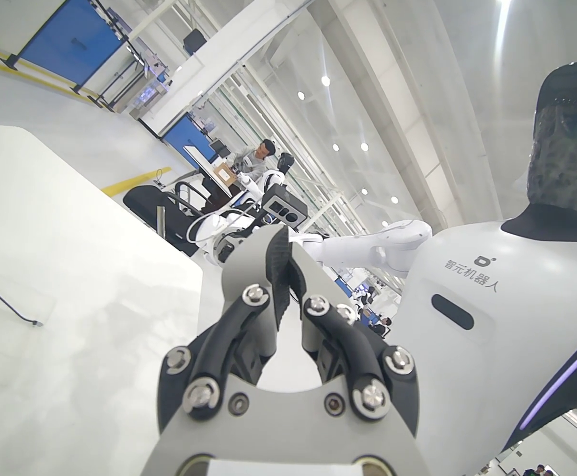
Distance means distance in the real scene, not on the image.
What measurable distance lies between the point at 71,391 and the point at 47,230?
0.958 ft

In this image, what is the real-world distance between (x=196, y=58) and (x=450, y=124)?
4535 mm

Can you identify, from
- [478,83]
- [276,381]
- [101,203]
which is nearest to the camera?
[101,203]

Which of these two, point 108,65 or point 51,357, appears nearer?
point 51,357

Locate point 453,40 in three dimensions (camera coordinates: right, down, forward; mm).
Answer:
(1994, -2409, 2600)

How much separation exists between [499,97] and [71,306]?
4.12 m

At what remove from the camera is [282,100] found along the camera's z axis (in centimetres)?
546.8

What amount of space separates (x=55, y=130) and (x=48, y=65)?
1.21 metres

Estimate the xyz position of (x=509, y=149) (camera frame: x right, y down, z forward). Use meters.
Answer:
(3.013, -1.221, 2.959)

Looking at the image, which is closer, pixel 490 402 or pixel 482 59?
pixel 490 402

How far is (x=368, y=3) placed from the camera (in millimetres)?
3146

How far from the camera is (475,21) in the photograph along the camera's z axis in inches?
87.52

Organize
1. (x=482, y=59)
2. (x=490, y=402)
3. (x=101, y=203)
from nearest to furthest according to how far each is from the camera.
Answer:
1. (x=490, y=402)
2. (x=101, y=203)
3. (x=482, y=59)

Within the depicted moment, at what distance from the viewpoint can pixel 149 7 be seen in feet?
12.83

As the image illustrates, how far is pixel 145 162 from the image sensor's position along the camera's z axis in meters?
3.55

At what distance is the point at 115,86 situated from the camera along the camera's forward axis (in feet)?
12.37

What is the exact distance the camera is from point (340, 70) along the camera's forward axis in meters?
4.28

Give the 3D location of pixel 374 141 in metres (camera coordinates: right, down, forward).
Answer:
(1.879, -2.115, 5.034)

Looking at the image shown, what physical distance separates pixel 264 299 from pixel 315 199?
258.18 inches

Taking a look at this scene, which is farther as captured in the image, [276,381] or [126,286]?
[276,381]

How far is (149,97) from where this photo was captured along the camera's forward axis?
4.35 metres

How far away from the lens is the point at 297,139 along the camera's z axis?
600.2 centimetres

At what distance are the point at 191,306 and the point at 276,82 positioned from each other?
6.10 m
